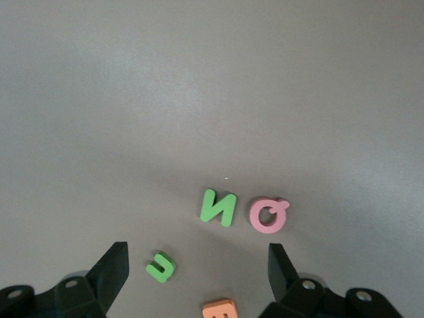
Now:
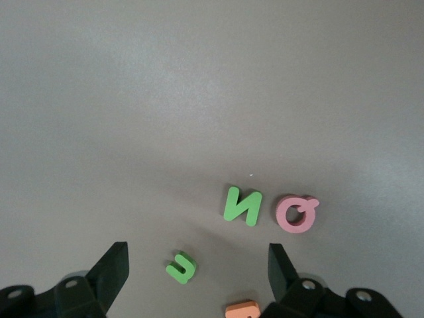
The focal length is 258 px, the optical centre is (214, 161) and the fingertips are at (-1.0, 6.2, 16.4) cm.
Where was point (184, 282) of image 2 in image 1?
[163, 281]
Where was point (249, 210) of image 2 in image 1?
[224, 211]
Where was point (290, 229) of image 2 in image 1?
[263, 229]
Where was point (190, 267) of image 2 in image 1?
[169, 267]
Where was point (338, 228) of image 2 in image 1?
[308, 228]
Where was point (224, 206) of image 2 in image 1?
[200, 208]
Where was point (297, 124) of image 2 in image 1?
[268, 131]
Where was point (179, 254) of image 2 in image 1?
[159, 253]
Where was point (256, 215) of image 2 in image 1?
[230, 216]
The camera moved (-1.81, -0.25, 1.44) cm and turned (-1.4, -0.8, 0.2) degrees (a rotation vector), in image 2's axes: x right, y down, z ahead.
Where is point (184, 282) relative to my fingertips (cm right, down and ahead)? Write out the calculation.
In image 1: (163, 281)
Lens distortion: small
Without the rotation = (163, 281) rotated by (1.4, 0.8, -0.2) degrees = (168, 273)
Shift in x = 168 - 184 = -16 px
Pixels from centre = 168 - 214 = -46 px
Depth = (focal length * move right - pixels from centre * move ahead) / shift = (258 * (-1.81) - (-46) * 1.44) / (-16) = (-466.98 - (-66.24)) / (-16) = -400.74 / (-16) = 25.0 cm
Right of the camera = (x - centre x) * depth / focal length = (184 - 214) * 25.0 / 258 = -2.9 cm
Down from the camera = (y - centre y) * depth / focal length = (282 - 161) * 25.0 / 258 = 11.7 cm
Offset = (right, down, depth) - fingertips = (-2.9, 11.7, 25.0) - (-1.0, 6.2, 16.4) = (-1.9, 5.5, 8.6) cm
Between the fingers? no
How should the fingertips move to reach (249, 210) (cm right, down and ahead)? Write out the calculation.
In image 1: (224, 211)
Lens distortion: small
Without the rotation = (224, 211) rotated by (1.4, 0.8, -0.2) degrees = (228, 204)
Shift in x = 228 - 249 = -21 px
Pixels from centre = 228 - 214 = 14 px
Depth = (focal length * move right - pixels from centre * move ahead) / shift = (258 * (-1.81) - 14 * 1.44) / (-21) = (-466.98 - 20.16) / (-21) = -487.14 / (-21) = 23.2 cm
Right of the camera = (x - centre x) * depth / focal length = (249 - 214) * 23.2 / 258 = 3.1 cm
Down from the camera = (y - centre y) * depth / focal length = (210 - 161) * 23.2 / 258 = 4.4 cm
Offset = (right, down, depth) - fingertips = (3.1, 4.4, 23.2) - (-1.0, 6.2, 16.4) = (4.1, -1.8, 6.8) cm
Between the fingers? no
